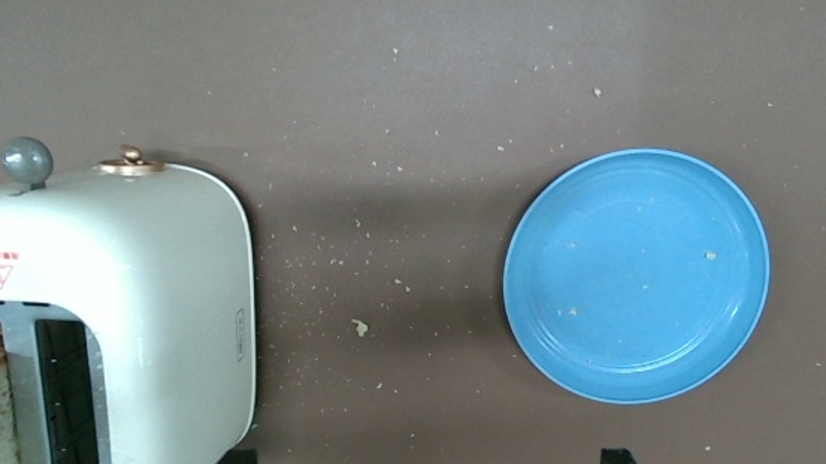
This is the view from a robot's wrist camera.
Prompt: If you cut the picture in two and binned the half without the toaster, which half, right or left, did you bin?
Response: right

Prompt: Pushing the toaster rightward: does that bring it nearer the image centre?
Response: yes

